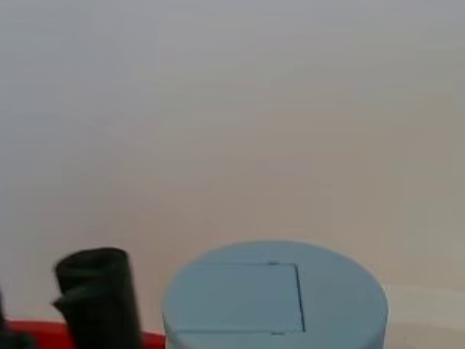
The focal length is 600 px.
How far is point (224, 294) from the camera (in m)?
0.119
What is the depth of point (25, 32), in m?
0.474
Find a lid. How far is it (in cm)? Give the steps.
Position in the image: (276, 323)
Opposite edges: (167, 344), (383, 344)
Size in pixels = 383 - 167 = 216 px
Real size ≈ 4.0 cm
Distance = focal length · real size / size in pixels = 600 · 4.0 / 216 = 11.1 cm
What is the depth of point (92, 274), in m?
0.362
